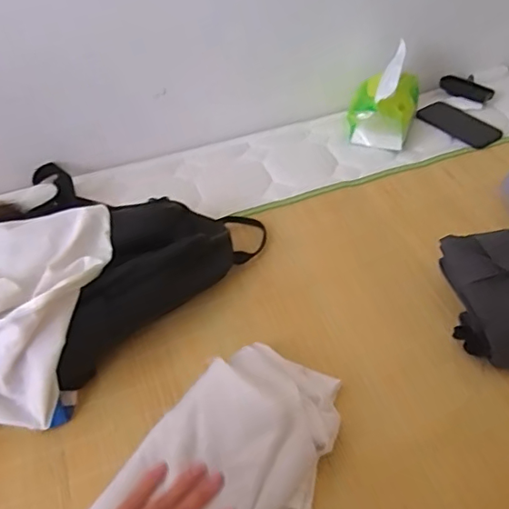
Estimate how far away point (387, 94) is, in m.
0.92
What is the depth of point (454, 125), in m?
1.01
